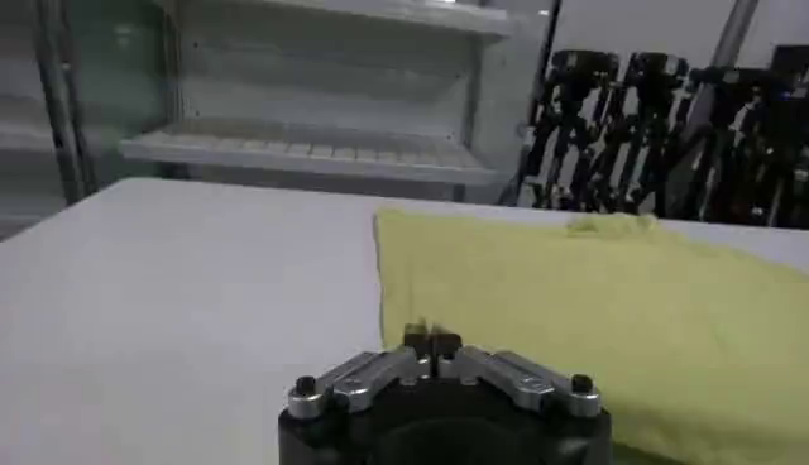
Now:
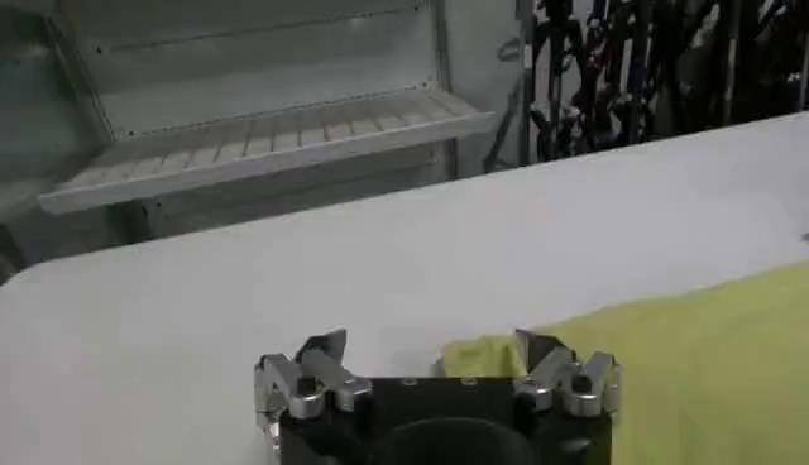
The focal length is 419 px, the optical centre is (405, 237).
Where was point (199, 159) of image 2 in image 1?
[250, 146]
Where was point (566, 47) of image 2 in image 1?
[571, 137]
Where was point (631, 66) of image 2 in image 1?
[625, 166]
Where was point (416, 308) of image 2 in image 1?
[382, 255]
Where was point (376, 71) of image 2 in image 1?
[411, 117]
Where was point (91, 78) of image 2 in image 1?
[182, 64]
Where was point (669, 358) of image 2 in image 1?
[519, 306]
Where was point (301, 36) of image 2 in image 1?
[358, 73]
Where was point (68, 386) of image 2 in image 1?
[160, 239]
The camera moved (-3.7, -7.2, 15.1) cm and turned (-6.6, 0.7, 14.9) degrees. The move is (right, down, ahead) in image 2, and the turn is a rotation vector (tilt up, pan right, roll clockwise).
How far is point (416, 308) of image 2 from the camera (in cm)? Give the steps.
Match in image 1: (382, 255)
Lens distortion: small
Corrected for the turn = (382, 255) rotated by (6.6, -0.7, -14.9) degrees = (376, 213)
Shift in y = 213 - 308 = -95 px
Pixels from centre = 213 - 237 = -24 px
Depth = (focal length × move down - pixels from centre × move ahead) / shift = (419 × (-7.2) - (-24) × 15.1) / (-95) = (-3016.8 - (-362.4)) / (-95) = -2654.4 / (-95) = 27.9 cm
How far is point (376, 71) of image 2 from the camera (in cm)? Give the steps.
Match in image 1: (411, 117)
Lens distortion: small
Corrected for the turn = (411, 117) rotated by (6.6, -0.7, -14.9) degrees = (367, 67)
Shift in x = 367 - 376 = -9 px, too small to triangulate
Estimated depth ≈ 115.1 cm
